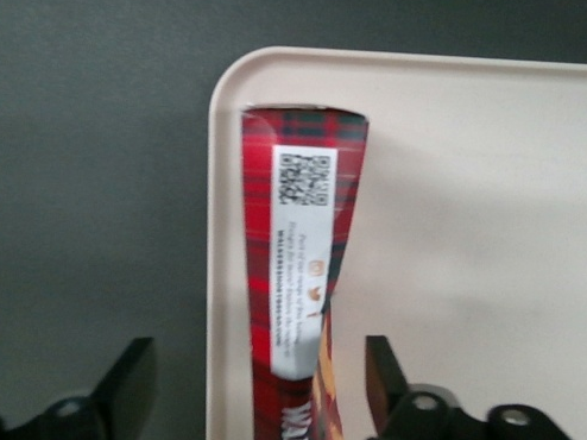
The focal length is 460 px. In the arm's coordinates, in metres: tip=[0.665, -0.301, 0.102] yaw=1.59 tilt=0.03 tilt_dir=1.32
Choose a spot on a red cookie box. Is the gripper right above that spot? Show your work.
Red cookie box: at (301, 301)
Going straight down, the gripper lands at: (256, 347)
Gap right in the picture ≈ 0.015 m
Gap up in the picture ≈ 0.024 m
Picture right, in the arm's axes = (cos(yaw), sin(yaw)) = (cos(1.59), sin(1.59)) = (-0.019, 1.000)
Picture up, in the arm's axes = (-sin(yaw), cos(yaw)) = (-1.000, -0.019)
Move = gap right * picture right + gap up * picture up = 0.015 * (-0.019, 1.000) + 0.024 * (-1.000, -0.019) = (-0.024, 0.015) m
Target = tip + move = (0.665, -0.301) + (-0.024, 0.015) = (0.641, -0.286) m
Length of the move = sqrt((-0.024)^2 + 0.015^2) = 0.028 m
Lined up (within 0.02 m)? 0.028 >= 0.02, so no
